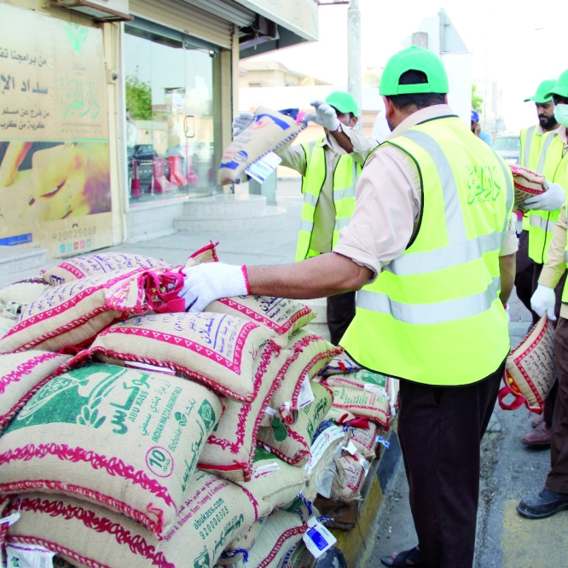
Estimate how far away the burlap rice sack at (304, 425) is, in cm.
240.2
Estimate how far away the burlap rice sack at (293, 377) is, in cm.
255.7
